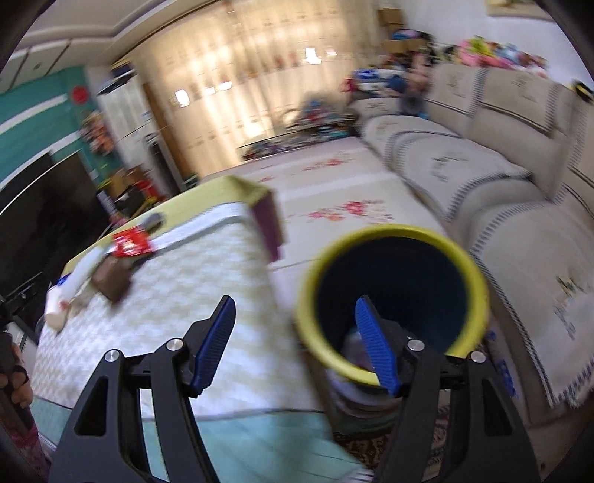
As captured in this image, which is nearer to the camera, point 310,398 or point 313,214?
point 310,398

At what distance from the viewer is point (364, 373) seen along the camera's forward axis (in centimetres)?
18.1

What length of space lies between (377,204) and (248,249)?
1050 millimetres

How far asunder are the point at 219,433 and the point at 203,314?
13.2 cm

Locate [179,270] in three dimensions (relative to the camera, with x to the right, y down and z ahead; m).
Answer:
(-0.167, 0.040, 0.298)

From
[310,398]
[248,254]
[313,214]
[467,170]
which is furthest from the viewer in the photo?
[313,214]

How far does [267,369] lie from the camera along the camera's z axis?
0.170 meters

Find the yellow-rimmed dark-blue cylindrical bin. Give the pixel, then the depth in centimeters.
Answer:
(390, 294), 36.4 centimeters

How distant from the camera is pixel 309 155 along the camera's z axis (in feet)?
6.713

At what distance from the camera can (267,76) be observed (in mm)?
2159

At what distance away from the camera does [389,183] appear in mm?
1322

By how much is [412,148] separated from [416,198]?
284 mm

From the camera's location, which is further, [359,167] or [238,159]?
[238,159]

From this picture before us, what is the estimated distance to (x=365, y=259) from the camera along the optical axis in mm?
338

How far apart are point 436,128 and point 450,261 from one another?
1495 mm

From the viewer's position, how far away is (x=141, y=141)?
1.989 meters

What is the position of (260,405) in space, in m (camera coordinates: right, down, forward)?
(-0.027, 0.126, 0.144)

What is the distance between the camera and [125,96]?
1.632m
